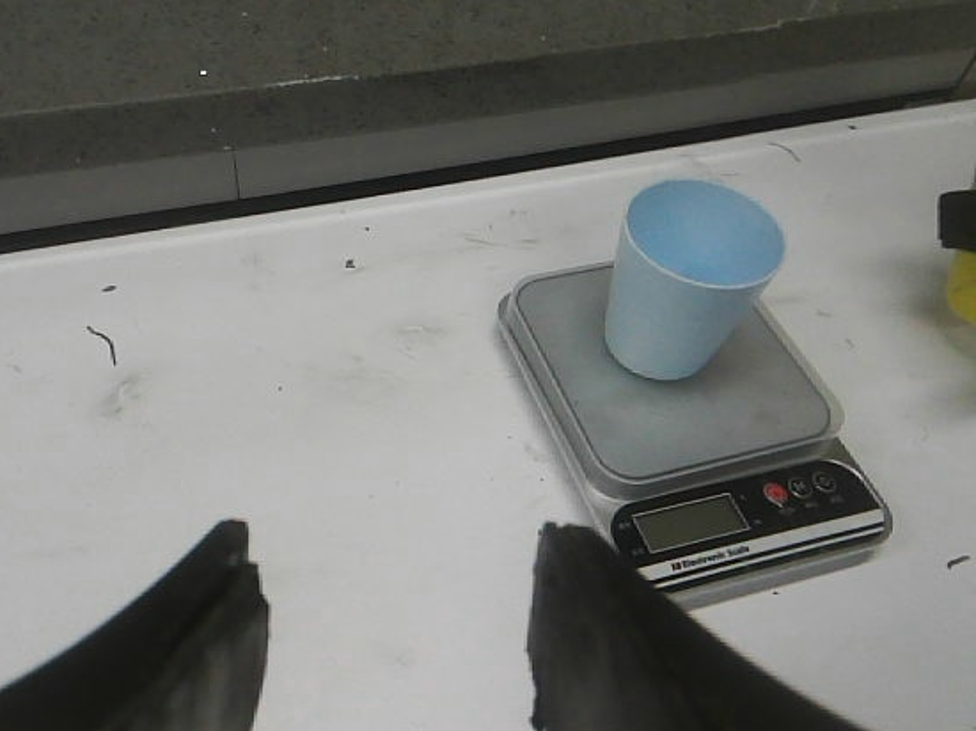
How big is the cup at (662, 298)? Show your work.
Physical span ≈ 9.9 cm
Opposite edges: (621, 362), (734, 190)
Span in pixels = sqrt((734 - 621)^2 + (362 - 190)^2) = 206 px
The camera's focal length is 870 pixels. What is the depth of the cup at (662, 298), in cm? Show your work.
Distance from the camera = focal length * physical span / span in pixels = 870 * 9.9 / 206 = 41.8 cm
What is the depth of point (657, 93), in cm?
60.0
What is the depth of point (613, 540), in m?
0.419
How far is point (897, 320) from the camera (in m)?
0.551
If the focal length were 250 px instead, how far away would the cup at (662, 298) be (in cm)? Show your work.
Distance from the camera = focal length * physical span / span in pixels = 250 * 9.9 / 206 = 12.0 cm
